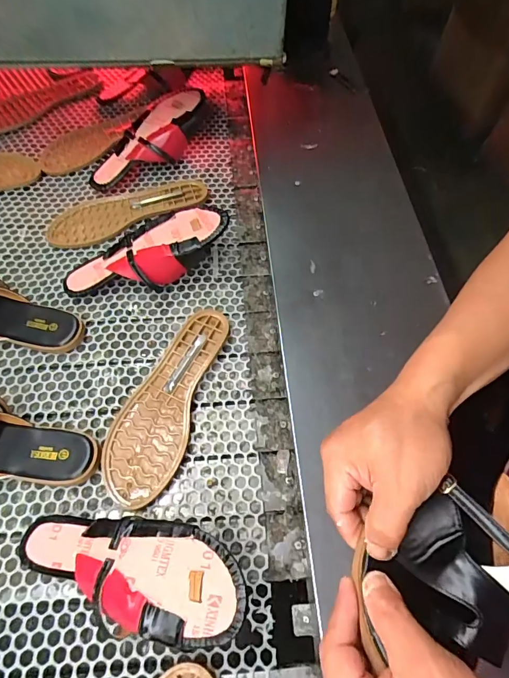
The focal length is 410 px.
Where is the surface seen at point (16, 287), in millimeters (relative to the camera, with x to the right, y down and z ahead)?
(-348, -76, 596)

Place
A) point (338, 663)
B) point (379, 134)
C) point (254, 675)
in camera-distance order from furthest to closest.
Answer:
1. point (379, 134)
2. point (254, 675)
3. point (338, 663)

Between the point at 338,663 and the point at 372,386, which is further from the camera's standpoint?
the point at 372,386

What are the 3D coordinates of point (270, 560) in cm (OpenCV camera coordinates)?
(1.7, 23.0, 42.2)

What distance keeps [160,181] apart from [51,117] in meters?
0.29

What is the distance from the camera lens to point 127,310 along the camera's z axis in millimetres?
577

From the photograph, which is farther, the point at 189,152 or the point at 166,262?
the point at 189,152

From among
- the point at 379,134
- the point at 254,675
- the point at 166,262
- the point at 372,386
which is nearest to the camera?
the point at 254,675

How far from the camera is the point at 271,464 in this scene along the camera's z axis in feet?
1.55

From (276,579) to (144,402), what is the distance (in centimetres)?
24.7

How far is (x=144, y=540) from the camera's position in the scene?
0.38m

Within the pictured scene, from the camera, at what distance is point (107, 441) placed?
47.8cm

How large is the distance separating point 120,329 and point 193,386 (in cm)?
13.7

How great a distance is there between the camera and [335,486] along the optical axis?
279 mm

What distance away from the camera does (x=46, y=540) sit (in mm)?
416

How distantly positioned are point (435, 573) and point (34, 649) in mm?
376

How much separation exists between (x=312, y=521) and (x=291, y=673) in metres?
0.13

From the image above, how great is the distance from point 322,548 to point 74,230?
573 mm

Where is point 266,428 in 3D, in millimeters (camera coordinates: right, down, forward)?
(15, 109, 495)

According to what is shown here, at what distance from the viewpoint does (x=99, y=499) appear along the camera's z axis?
1.480ft

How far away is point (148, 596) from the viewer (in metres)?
0.35

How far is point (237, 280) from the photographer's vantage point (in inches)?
23.97

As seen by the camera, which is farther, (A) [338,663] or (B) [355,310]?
(B) [355,310]
